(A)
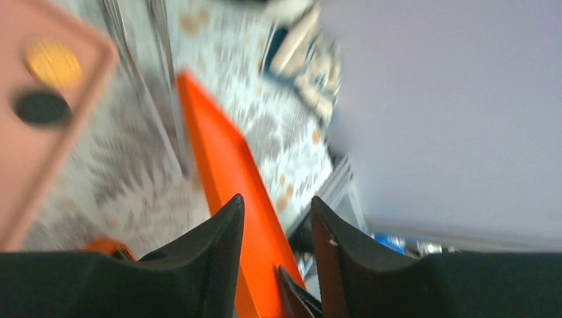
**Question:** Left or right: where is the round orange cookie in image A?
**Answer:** left

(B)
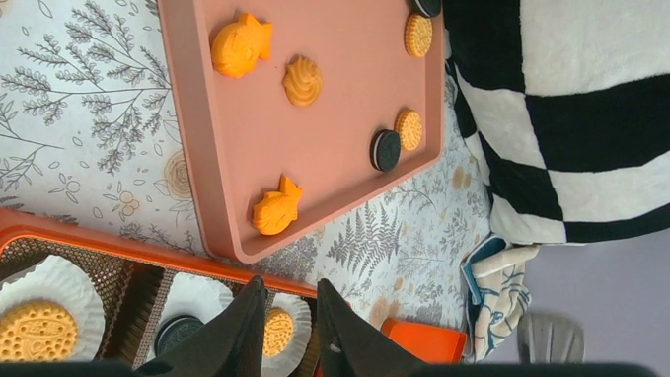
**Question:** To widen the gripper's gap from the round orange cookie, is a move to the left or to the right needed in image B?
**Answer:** right

